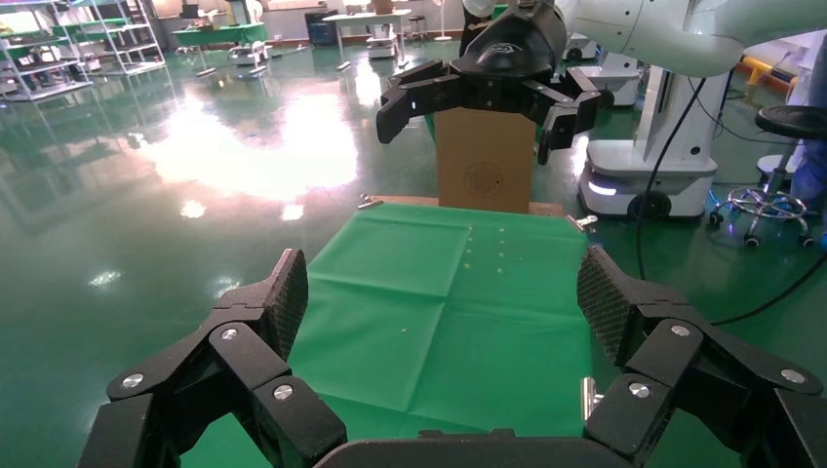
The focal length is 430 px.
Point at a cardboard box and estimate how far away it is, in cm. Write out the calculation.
Position in the image: (485, 161)
Edge pixels: (437, 157), (531, 163)
Size in the image = sqrt((531 - 437)^2 + (163 - 157)^2) = 94 px
Real size: about 35.3 cm
Depth = focal length * real size / size in the image = 430 * 35.3 / 94 = 161.5 cm
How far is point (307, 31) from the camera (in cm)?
603.9
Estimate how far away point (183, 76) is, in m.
5.034
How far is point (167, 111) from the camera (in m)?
3.982
